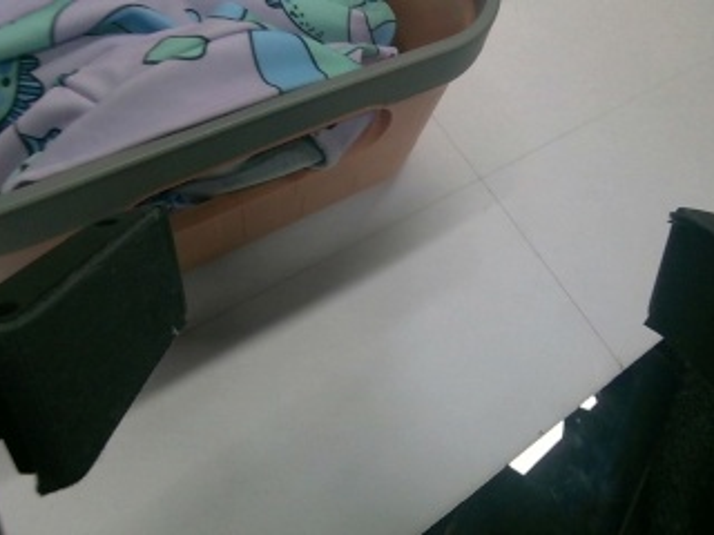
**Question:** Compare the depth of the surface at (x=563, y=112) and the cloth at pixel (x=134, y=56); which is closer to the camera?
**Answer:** The cloth at pixel (x=134, y=56)

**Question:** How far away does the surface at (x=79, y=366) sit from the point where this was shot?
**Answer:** 0.066 m

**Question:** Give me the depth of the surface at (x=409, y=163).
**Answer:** 0.226 m

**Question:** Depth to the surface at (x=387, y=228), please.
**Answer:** 0.212 m

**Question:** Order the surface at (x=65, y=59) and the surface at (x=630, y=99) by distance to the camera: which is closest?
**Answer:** The surface at (x=65, y=59)

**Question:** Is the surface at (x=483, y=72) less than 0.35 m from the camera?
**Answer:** Yes

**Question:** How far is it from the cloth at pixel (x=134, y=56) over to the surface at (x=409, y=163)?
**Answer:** 0.131 m

